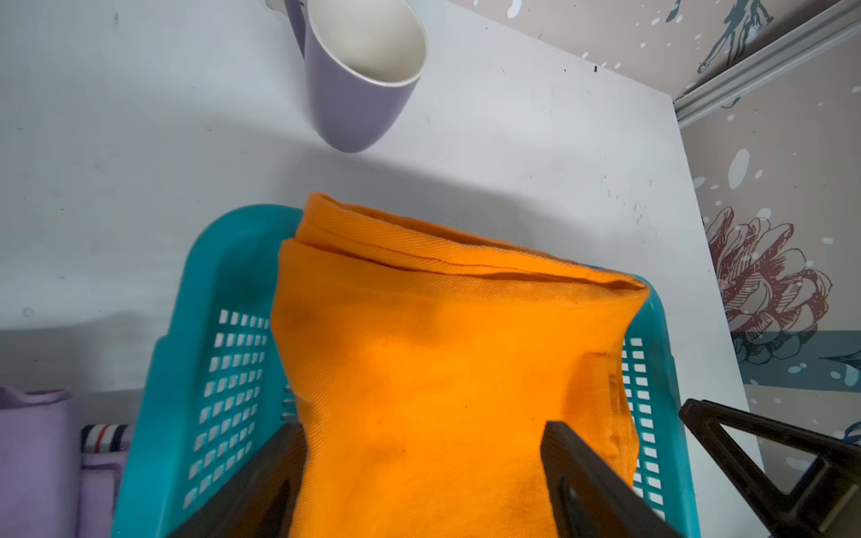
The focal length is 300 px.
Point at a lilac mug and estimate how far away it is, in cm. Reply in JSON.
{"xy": [363, 40], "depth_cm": 24.4}
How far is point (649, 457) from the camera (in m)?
0.24
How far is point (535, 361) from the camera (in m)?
0.21
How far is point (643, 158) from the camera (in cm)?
50.8
